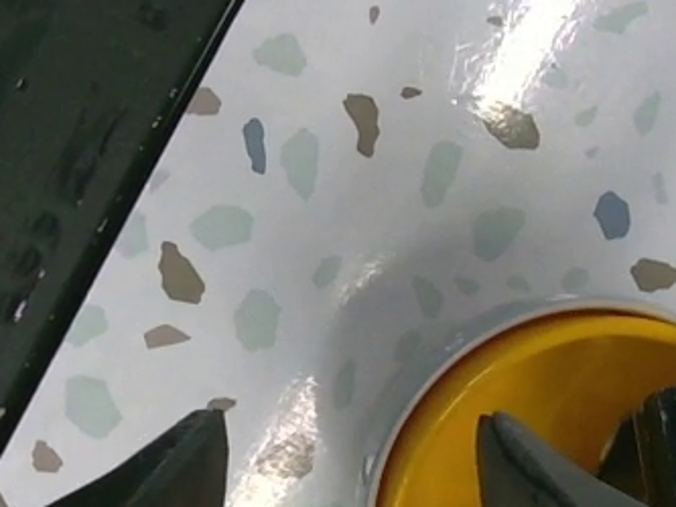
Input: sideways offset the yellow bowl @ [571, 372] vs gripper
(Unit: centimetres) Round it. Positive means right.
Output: +6
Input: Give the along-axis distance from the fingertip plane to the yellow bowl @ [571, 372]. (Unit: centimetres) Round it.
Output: 5
